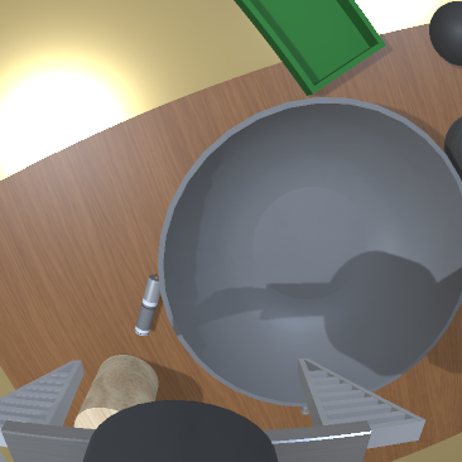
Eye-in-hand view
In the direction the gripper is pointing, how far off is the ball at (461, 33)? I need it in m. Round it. Around 0.07 m to go.
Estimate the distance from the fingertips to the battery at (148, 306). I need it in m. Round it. The fingertips are 0.12 m from the battery at (148, 306).
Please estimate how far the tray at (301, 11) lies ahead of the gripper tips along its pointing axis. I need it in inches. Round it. I'd say 4 in.
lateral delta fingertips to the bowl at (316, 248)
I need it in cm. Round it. Roughly 8 cm to the right.
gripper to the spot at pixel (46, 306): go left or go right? My answer: left.
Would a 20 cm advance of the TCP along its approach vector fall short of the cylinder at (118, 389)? nope
